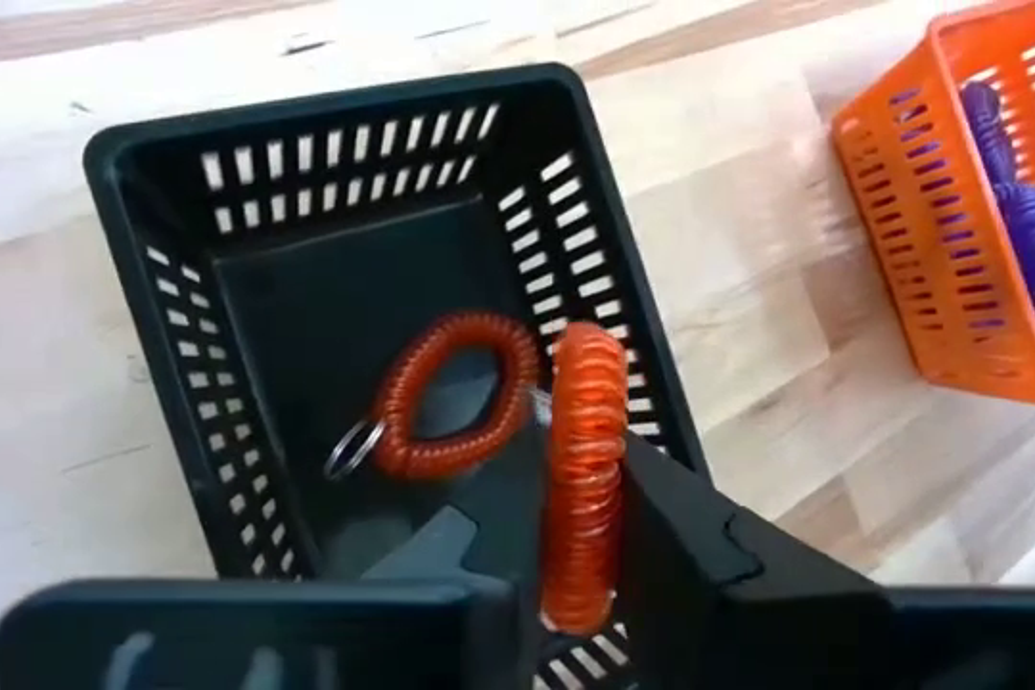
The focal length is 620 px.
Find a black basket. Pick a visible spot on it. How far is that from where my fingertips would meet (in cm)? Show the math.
Where the fingertips would meet: at (583, 459), depth ≈ 11.0 cm
Black basket: at (322, 219), depth ≈ 18.0 cm
Ahead = object depth − fingertip depth = 18.0 − 11.0 = 7.0 cm
Right of the fingertips ≈ -6.9 cm
Down from the fingertips ≈ -5.7 cm
Total distance = √(ahead² + right² + down²) = √(7.0² + (-6.9)² + (-5.7)²) = 11.4 cm
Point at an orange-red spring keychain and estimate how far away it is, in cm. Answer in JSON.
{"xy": [591, 365], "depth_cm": 9.0}
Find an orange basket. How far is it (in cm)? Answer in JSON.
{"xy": [1022, 45], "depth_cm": 27.5}
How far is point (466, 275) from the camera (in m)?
0.20
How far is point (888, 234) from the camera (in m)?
0.26
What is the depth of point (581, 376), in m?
0.09
